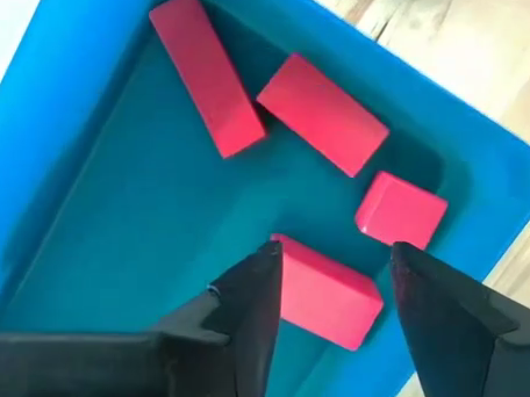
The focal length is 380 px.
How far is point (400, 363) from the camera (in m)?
0.157
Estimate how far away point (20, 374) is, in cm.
3.5
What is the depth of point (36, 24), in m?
0.127
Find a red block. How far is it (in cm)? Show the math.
Position in the image: (179, 17)
Endpoints: (185, 85), (230, 62)
Size in pixels = √((230 - 185)² + (85 - 62)²) = 51 px
True size ≈ 2.3 cm
Depth = focal length × true size / size in pixels = 380 × 2.3 / 51 = 17.1 cm
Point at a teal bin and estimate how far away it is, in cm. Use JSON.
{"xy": [99, 215], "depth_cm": 20.1}
